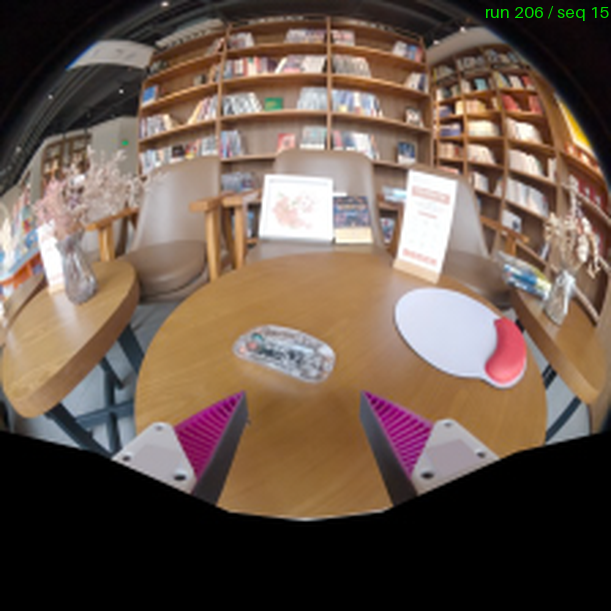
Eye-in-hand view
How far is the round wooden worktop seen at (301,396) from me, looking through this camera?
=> 22.7 cm
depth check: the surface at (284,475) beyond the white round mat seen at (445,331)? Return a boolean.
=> false
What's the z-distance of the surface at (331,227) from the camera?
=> 93.7 cm
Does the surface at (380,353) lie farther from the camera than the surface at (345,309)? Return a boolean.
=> false
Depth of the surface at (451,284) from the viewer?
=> 45.0 cm
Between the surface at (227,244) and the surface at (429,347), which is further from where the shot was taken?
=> the surface at (227,244)
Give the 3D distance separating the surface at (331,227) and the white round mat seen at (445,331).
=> 72.4 cm
